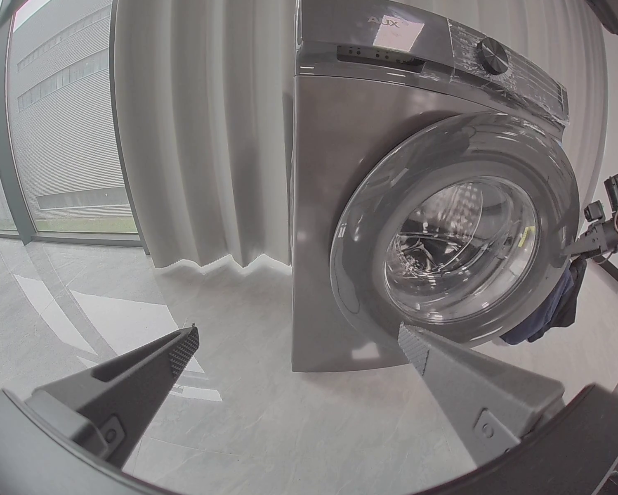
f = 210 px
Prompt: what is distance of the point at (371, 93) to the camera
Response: 22.6cm

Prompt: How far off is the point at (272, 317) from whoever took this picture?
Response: 78.0cm

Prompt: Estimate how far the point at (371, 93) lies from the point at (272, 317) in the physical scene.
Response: 74.7cm

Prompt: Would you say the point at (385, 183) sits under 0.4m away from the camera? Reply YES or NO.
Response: YES

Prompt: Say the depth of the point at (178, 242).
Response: 91.4cm

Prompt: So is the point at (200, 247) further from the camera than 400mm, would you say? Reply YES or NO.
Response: YES

